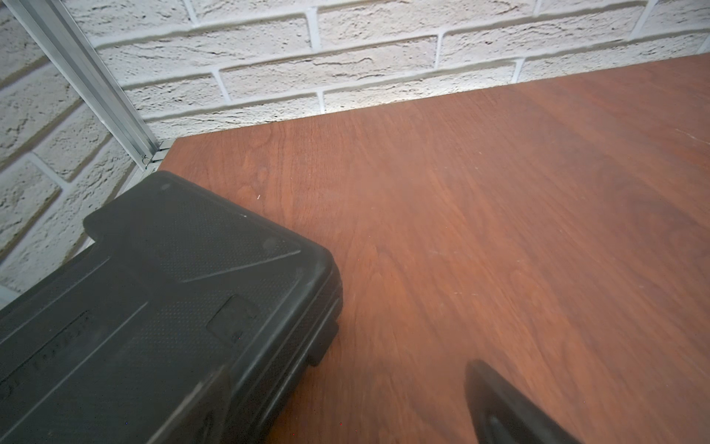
Measured from the camera, the black moulded case seen at [154, 308] is 5.3 inches away.
The estimated depth of the spot at [101, 69] from the camera is 12.9 inches.
Looking through the camera, the spot at [118, 400] is about 4.2 inches away.
